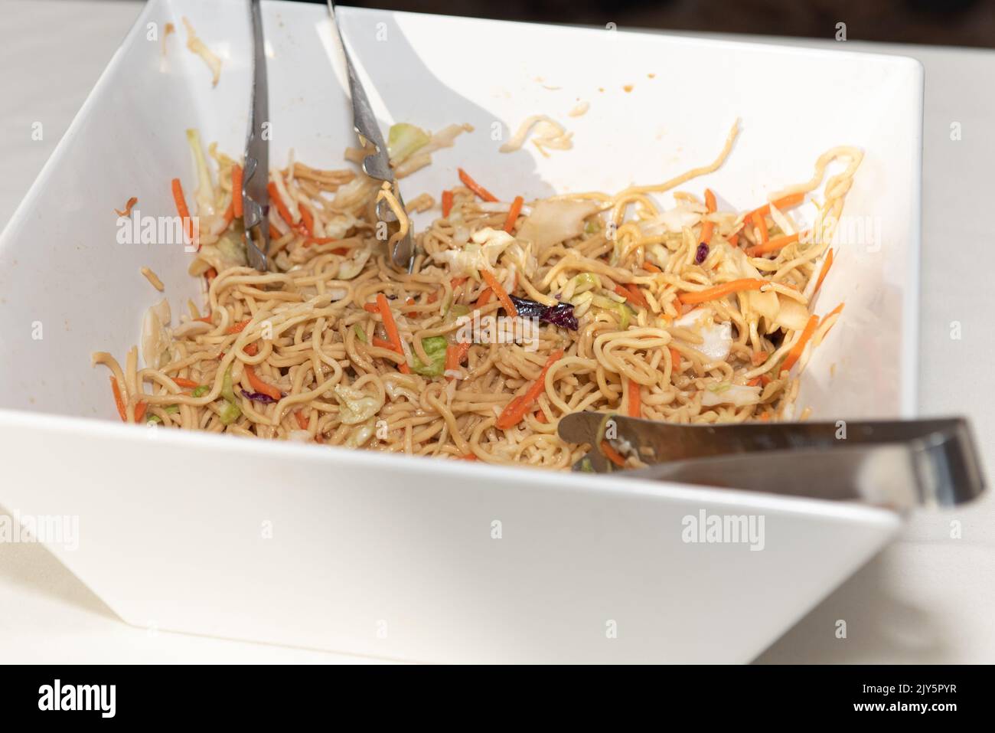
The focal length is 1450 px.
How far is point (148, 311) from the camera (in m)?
0.777
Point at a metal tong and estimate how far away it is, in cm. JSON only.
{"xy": [794, 457], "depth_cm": 57.0}
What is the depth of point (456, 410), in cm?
74.2
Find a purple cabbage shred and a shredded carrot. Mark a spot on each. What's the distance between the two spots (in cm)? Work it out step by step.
Purple cabbage shred: at (547, 312), depth ≈ 78.1 cm
Shredded carrot: at (722, 290), depth ≈ 76.4 cm
Difference in the image plane ≈ 9.2 cm
Depth difference = 78.1 - 76.4 = 1.7 cm
Distance = √(difference in the image plane² + depth difference²) = √(9.2² + 1.7²) = 9.4 cm
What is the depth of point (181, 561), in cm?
64.4
